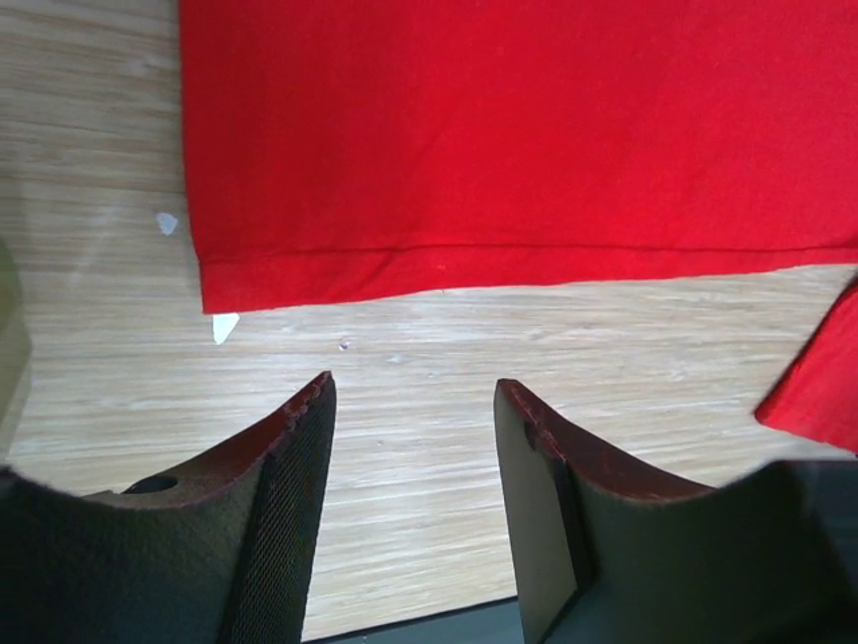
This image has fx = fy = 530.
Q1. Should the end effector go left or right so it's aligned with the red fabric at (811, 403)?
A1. right

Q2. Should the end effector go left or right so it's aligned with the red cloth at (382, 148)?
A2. left

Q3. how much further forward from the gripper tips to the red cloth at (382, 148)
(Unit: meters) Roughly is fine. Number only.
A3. 0.08

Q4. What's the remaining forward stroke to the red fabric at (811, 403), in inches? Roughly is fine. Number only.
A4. 4

